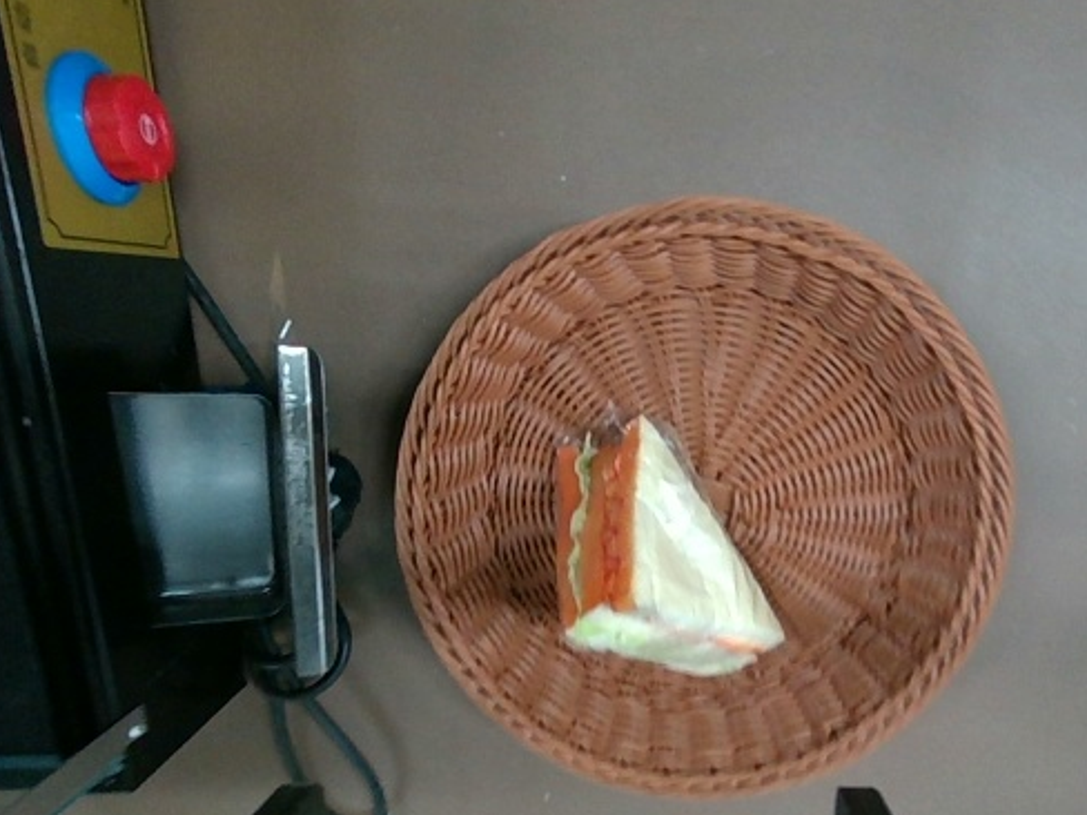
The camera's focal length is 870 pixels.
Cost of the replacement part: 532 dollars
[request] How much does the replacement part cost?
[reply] 532 dollars
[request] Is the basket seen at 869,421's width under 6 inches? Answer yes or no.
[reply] No.
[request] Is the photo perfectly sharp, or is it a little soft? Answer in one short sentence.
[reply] The photo is a little soft, with fine details slightly blurred.
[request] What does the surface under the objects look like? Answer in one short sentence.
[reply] It is a plain, flat, grey-brown surface.
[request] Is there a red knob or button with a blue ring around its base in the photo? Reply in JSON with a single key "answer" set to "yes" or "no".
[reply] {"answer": "yes"}
